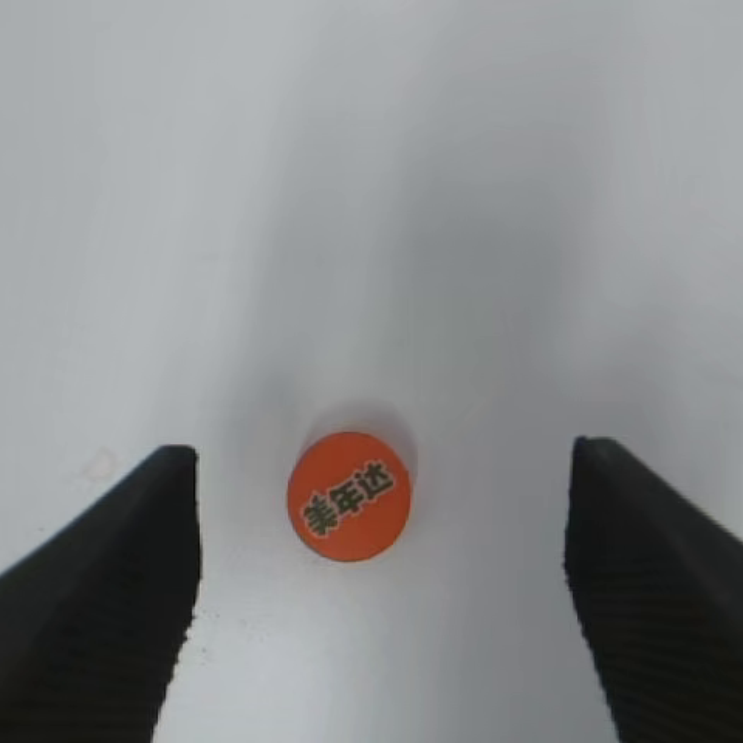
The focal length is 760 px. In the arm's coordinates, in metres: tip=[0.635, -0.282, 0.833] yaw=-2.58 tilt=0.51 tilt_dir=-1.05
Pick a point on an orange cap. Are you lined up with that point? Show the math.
Orange cap: pixel (350, 483)
Spot straight below the gripper: (379, 472)
Gap right in the image ≈ -0.006 m
Gap up in the image ≈ -0.002 m
Image right, in the arm's axes = (cos(yaw), sin(yaw)) = (cos(-2.58), sin(-2.58)) = (-0.846, -0.533)
Image up, in the arm's axes = (-sin(yaw), cos(yaw)) = (0.533, -0.846)
Move = gap right × image right + gap up × image up = -0.006 × (-0.846, -0.533) + (-0.002) × (0.533, -0.846) = (0.004, 0.005) m
Goal = tip + move = (0.635, -0.282) + (0.004, 0.005) = (0.639, -0.277) m
Distance to move = √(0.004² + 0.005²) = 0.006 m
Lined up (within 0.02 m)? 0.006 < 0.02, so yes
